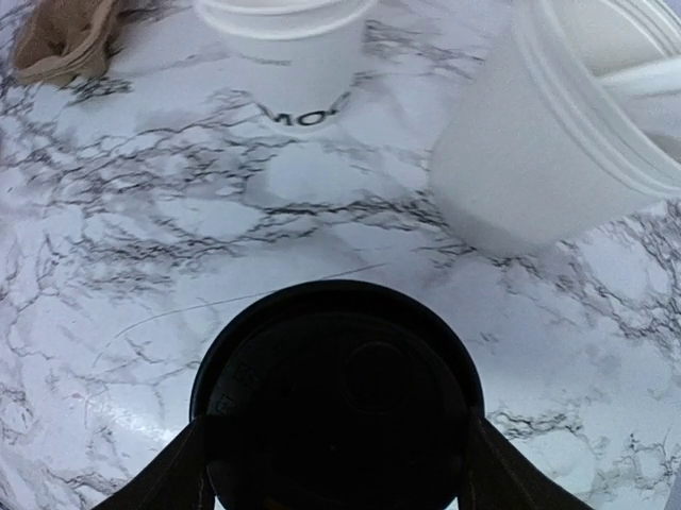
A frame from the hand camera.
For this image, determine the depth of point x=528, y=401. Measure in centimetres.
around 20.8 centimetres
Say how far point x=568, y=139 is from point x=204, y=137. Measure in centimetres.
around 22.2 centimetres
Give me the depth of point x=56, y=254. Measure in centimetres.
around 22.4 centimetres
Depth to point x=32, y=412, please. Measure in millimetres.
around 201 millimetres
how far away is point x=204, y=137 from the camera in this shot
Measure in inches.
around 9.4 inches
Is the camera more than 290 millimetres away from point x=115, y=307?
nope
